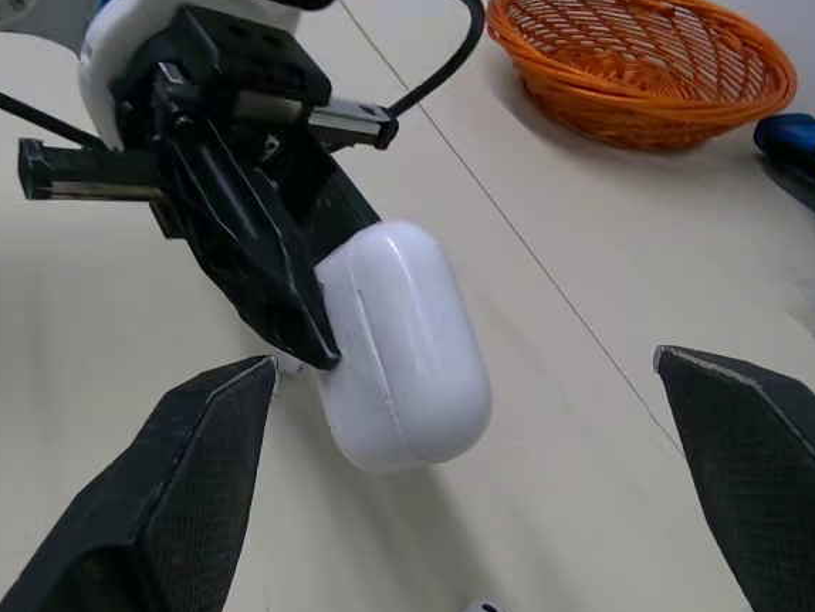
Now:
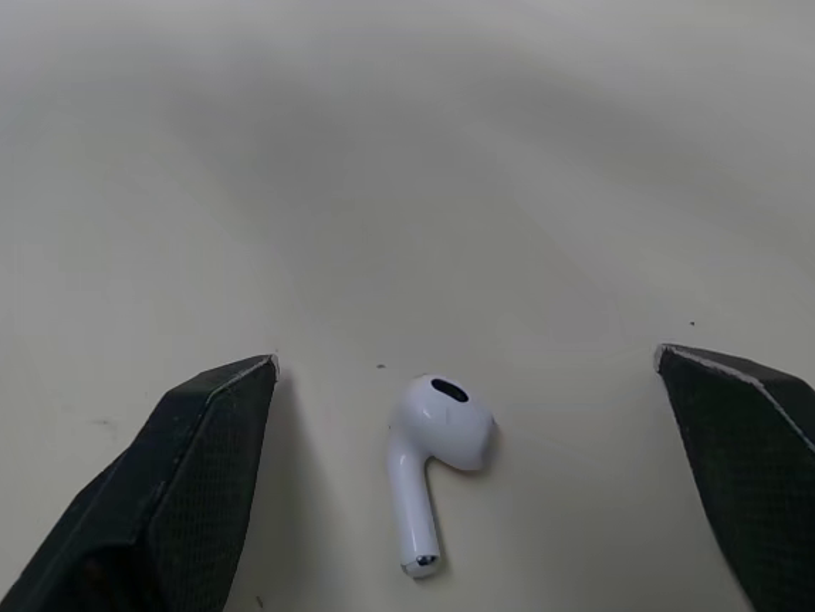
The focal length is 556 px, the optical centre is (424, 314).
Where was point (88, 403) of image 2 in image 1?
[165, 321]
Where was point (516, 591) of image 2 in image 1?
[307, 402]
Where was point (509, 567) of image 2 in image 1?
[307, 395]
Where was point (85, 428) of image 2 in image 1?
[164, 329]
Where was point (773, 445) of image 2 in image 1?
on the gripper
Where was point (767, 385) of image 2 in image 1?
on the gripper
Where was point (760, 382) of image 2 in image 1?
on the gripper
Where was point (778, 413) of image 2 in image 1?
on the gripper
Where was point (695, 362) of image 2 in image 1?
on the gripper
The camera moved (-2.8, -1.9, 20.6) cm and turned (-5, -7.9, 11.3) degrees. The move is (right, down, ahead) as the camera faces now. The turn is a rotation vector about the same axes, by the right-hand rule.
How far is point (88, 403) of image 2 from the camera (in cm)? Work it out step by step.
In image 1: (165, 321)
Lens distortion: small
Corrected for the turn = (165, 321) rotated by (5, 7.9, -11.3) degrees = (254, 314)
Disparity in x = 254 - 88 = 166 px
Pixels from centre = 254 - 424 = -170 px
Depth = (focal length · move right - pixels from centre · move ahead) / disparity = (556 · (-2.8) - (-170) · 20.6) / 166 = (-1556.8 - (-3502)) / 166 = 1945.2 / 166 = 11.7 cm
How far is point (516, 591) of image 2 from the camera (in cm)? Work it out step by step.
In image 1: (307, 402)
Lens distortion: small
Corrected for the turn = (307, 402) rotated by (5, 7.9, -11.3) degrees = (400, 365)
Disparity in y = 365 - 591 = -226 px
Pixels from centre = 365 - 314 = 51 px
Depth = (focal length · move down - pixels from centre · move ahead) / disparity = (556 · (-1.9) - 51 · 20.6) / (-226) = (-1056.4 - 1050.6) / (-226) = -2107 / (-226) = 9.3 cm
